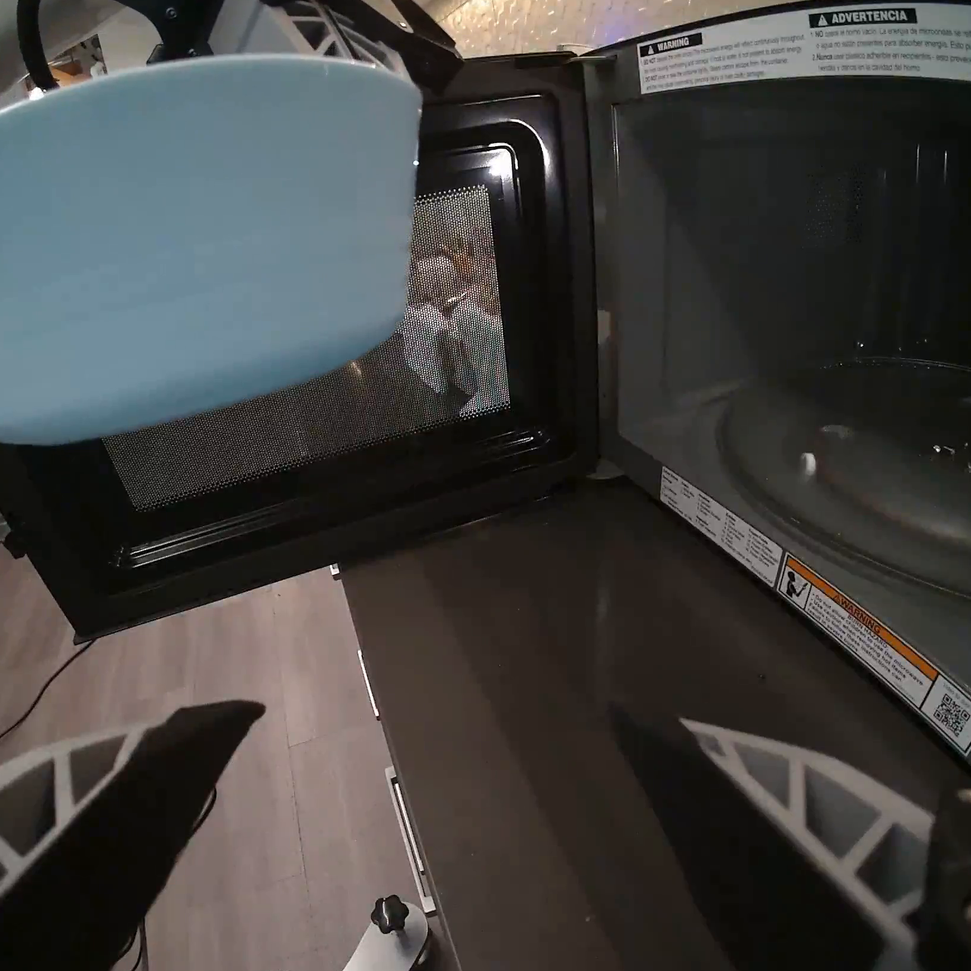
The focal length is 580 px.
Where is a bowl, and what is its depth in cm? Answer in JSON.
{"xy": [133, 252], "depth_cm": 7.3}
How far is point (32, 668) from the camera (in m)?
1.784
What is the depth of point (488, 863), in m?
0.242
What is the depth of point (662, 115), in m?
0.328
